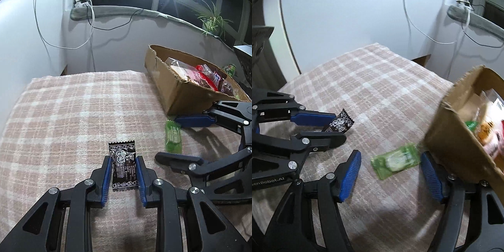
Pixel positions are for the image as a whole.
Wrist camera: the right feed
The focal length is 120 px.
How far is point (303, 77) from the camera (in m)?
0.203
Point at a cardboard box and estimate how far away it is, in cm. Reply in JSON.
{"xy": [457, 147], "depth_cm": 8.3}
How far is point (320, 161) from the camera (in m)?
0.111
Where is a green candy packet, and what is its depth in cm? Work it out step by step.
Pixel: (396, 161)
Edge pixels: (373, 170), (419, 150)
Size in the image = sqrt((419 - 373)^2 + (170 - 150)^2) = 50 px
Real size ≈ 5.2 cm
Distance = focal length * real size / size in the image = 120 * 5.2 / 50 = 12.5 cm
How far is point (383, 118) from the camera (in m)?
0.148
